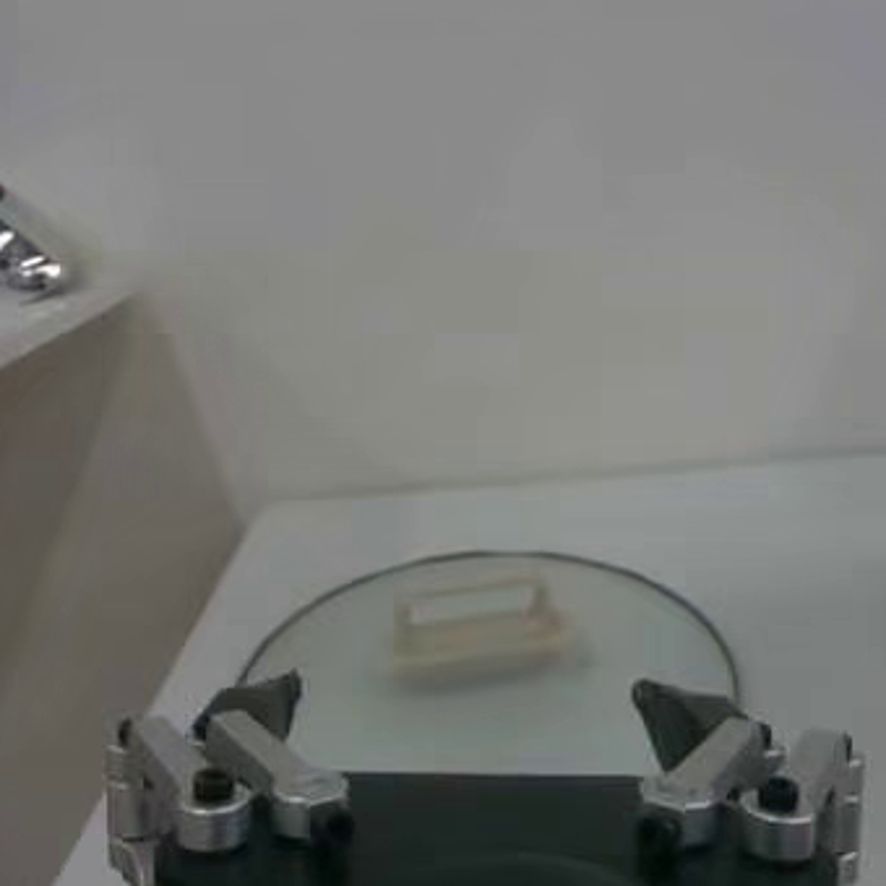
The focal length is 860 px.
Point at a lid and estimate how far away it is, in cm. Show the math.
Position in the image: (467, 657)
Edge pixels: (251, 663), (733, 663)
Apparent span = 733 - 251 = 482 px
Physical span ≈ 28.2 cm
Distance = focal length * physical span / apparent span = 860 * 28.2 / 482 = 50.3 cm
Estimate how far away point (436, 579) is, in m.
0.58
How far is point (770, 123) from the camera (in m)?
0.61
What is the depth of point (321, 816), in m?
0.15
